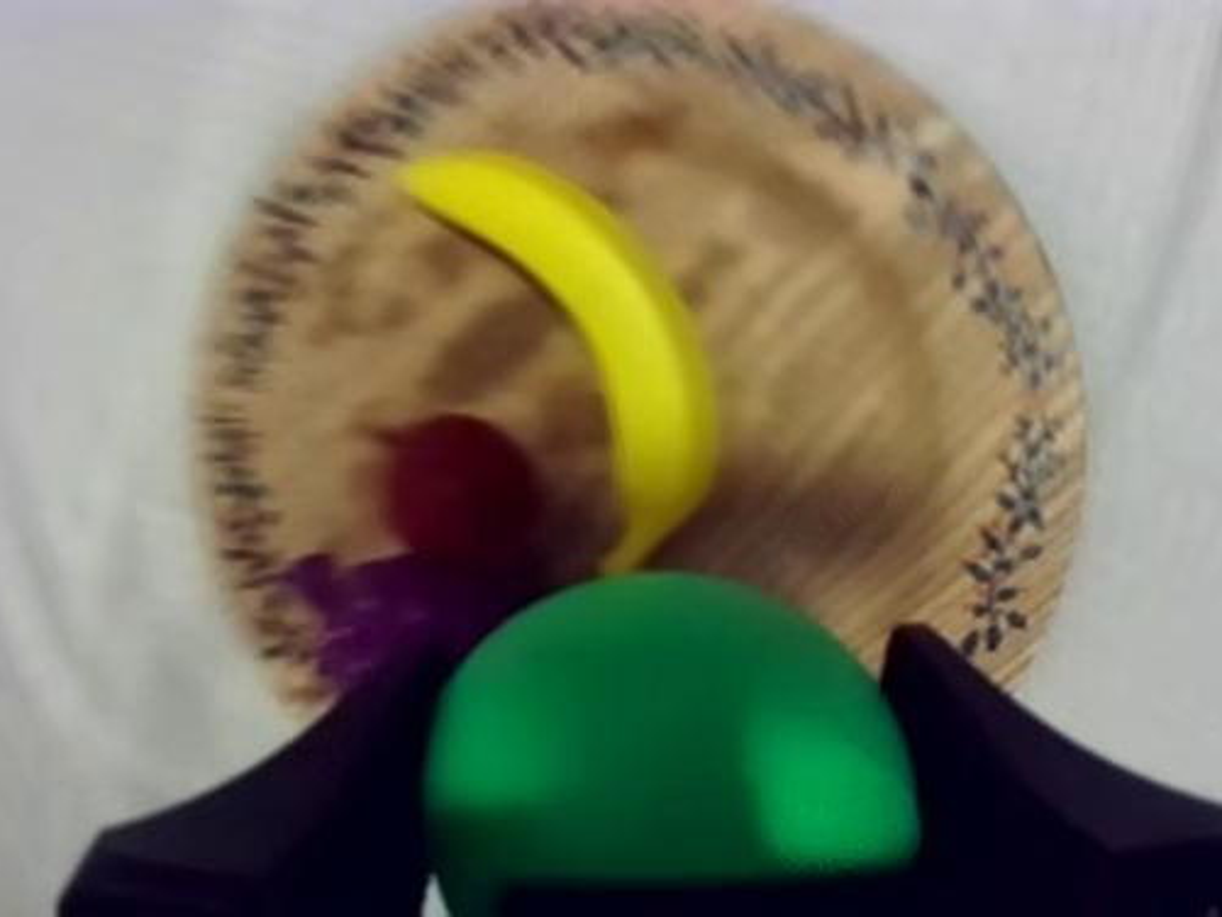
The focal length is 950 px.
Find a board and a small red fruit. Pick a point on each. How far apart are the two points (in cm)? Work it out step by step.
Board: at (874, 364), depth ≈ 31.3 cm
Small red fruit: at (462, 484), depth ≈ 29.6 cm
Gap across the image ≈ 14.1 cm
Depth gap = 31.3 - 29.6 = 1.7 cm
Total distance = sqrt(gap across the image^2 + depth gap^2) = sqrt(14.1^2 + 1.7^2) = 14.2 cm
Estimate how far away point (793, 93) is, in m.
0.300
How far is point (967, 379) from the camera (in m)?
0.304
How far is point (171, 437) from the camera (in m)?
0.357
